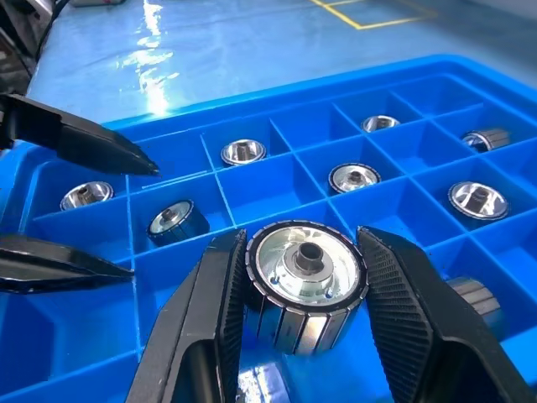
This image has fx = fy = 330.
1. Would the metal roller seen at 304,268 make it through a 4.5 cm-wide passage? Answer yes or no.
yes
